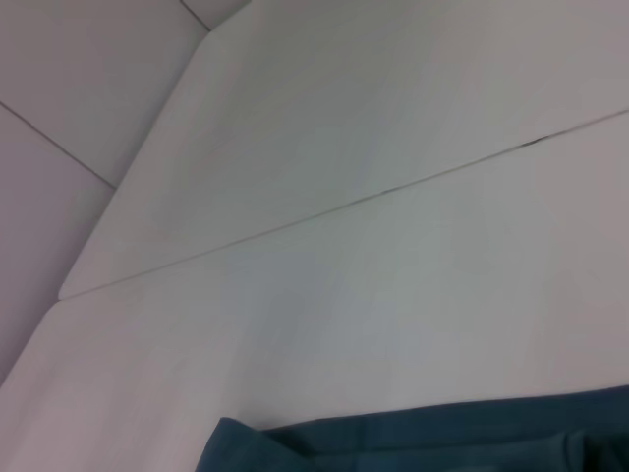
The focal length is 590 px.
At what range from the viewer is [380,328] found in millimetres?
360

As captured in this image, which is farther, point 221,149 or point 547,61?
point 221,149

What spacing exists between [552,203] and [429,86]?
0.20 meters

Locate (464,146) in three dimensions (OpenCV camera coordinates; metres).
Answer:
(0.100, -0.064, 0.413)

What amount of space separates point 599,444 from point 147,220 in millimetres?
638

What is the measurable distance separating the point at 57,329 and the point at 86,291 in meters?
0.06

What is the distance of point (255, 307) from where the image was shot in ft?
1.55

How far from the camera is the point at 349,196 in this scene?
47.5 centimetres

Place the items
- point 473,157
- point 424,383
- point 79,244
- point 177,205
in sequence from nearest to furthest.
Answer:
point 424,383
point 473,157
point 177,205
point 79,244

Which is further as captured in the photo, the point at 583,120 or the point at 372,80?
the point at 372,80

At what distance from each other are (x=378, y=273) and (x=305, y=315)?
65mm

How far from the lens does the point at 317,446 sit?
13.28 inches

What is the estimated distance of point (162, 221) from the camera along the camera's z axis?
73.2 cm

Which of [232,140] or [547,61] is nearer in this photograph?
[547,61]

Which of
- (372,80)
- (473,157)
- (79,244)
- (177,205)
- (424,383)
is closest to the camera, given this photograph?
(424,383)

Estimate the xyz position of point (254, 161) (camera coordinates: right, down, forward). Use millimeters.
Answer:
(-72, -84, 650)

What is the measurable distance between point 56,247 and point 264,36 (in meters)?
0.44

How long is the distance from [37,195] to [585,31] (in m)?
0.77

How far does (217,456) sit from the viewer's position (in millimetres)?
358

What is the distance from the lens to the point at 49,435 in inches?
23.22

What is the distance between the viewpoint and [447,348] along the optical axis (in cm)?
31.7

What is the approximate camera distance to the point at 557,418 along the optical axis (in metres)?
0.25

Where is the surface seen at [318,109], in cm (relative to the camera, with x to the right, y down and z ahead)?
(-0.1, -13.3, 61.4)
